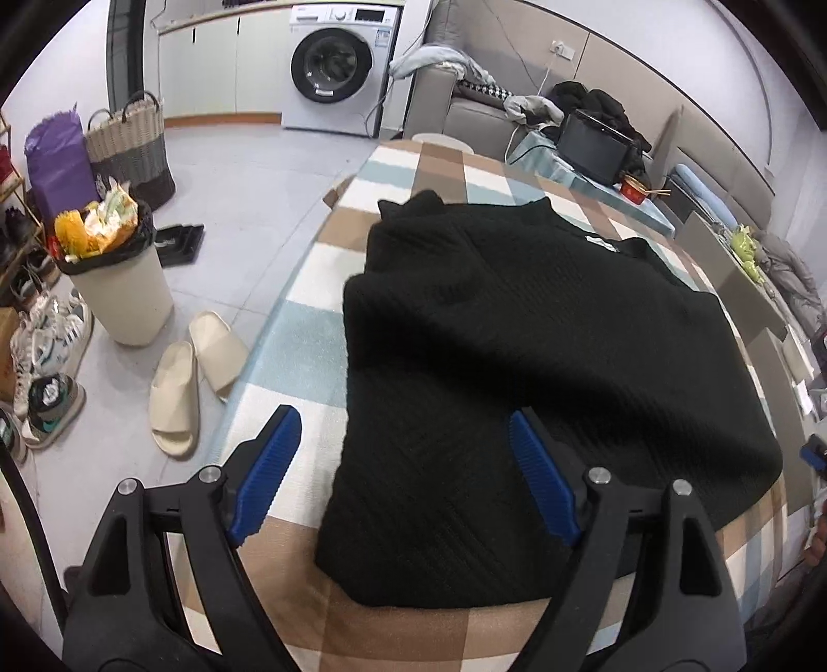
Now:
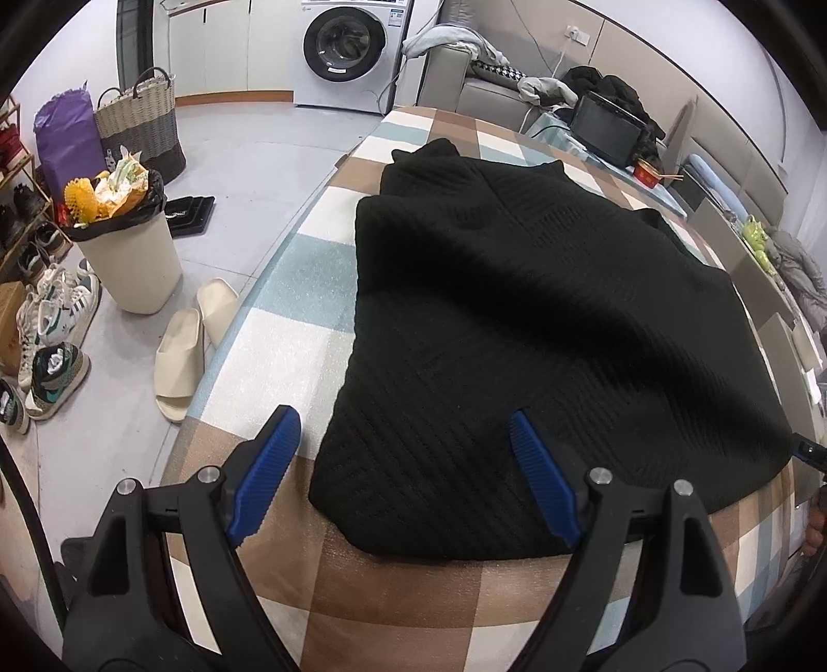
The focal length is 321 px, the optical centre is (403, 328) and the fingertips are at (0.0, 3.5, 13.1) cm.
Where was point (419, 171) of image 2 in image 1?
[405, 235]
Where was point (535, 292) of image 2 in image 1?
[519, 367]
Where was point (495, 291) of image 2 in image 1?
[478, 364]
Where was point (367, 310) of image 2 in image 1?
[357, 390]
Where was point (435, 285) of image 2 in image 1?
[420, 363]
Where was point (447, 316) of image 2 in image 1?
[432, 393]
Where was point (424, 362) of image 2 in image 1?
[410, 441]
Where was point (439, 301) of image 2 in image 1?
[424, 378]
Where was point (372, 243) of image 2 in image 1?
[360, 329]
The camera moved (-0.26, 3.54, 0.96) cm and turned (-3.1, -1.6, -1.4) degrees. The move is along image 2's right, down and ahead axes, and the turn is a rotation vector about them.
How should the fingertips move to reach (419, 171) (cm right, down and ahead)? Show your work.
Match in image 1: (405, 235)
Lens distortion: too large to triangulate
Depth ≈ 21.1 cm
Right of the camera ≈ 1.2 cm
Down from the camera ≈ -11.3 cm
Offset = (right, down, depth) - fingertips = (1.2, -11.3, 21.1) - (0.0, 3.5, 13.1) = (1.2, -14.8, 8.0) cm
Is that point where the fingertips would close? no
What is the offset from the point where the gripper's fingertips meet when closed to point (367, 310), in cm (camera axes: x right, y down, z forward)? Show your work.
Match in image 1: (357, 390)
Lens distortion: small
Without the rotation = (357, 390) rotated by (3.1, 1.6, 1.4) degrees = (365, 371)
Parallax in y = 371 - 310 = 61 px
Pixels from centre = 371 - 328 = 43 px
Depth = (focal length * move down - pixels from centre * move ahead) / parallax = (321 * 3.54 - 43 * 0.96) / 61 = (1136.34 - 41.28) / 61 = 1095.06 / 61 = 18.0 cm
Right of the camera = (x - centre x) * depth / focal length = (367 - 403) * 18.0 / 321 = -2.0 cm
Down from the camera = (y - centre y) * depth / focal length = (310 - 328) * 18.0 / 321 = -1.0 cm
Offset = (right, down, depth) - fingertips = (-2.0, -1.0, 18.0) - (0.0, 3.5, 13.1) = (-2.0, -4.5, 4.9) cm
Is that point where the fingertips would close? no
